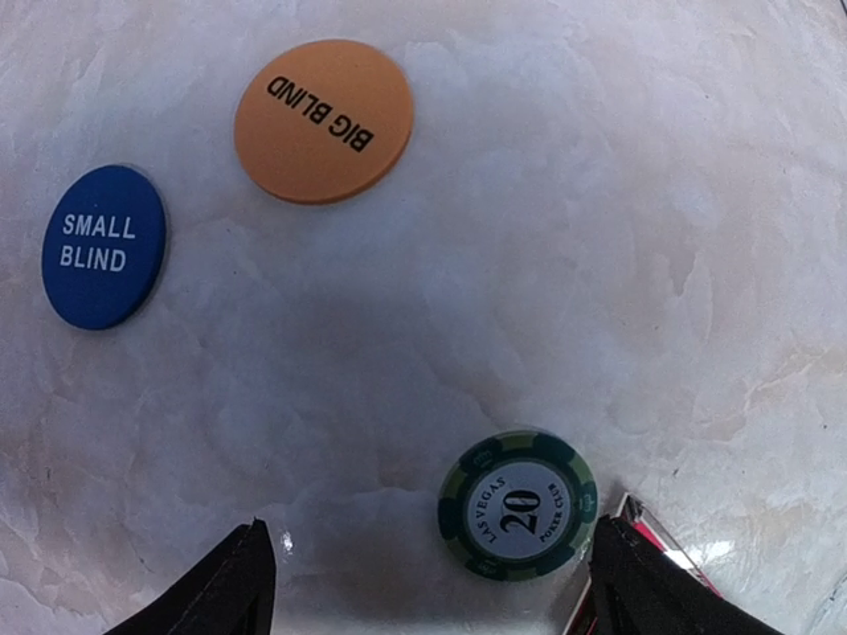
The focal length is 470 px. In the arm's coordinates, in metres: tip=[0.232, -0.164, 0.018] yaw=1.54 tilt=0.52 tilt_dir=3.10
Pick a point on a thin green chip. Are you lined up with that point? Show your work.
Thin green chip: pixel (519, 495)
Where the gripper would land: (430, 526)
Offset right in the image ~ 0.022 m
Offset up in the image ~ 0.009 m
Image right, in the arm's axes = (cos(yaw), sin(yaw)) = (cos(1.54), sin(1.54)) = (0.031, 1.000)
Image up, in the arm's axes = (-sin(yaw), cos(yaw)) = (-1.000, 0.031)
Move = offset right * image right + offset up * image up = 0.022 * (0.031, 1.000) + 0.009 * (-1.000, 0.031) = (-0.008, 0.022) m
Goal = tip + move = (0.232, -0.164) + (-0.008, 0.022) = (0.224, -0.142) m
Length of the move = sqrt((-0.008)**2 + 0.022**2) = 0.023 m
Lined up (within 0.02 m)? 0.023 >= 0.02, so no
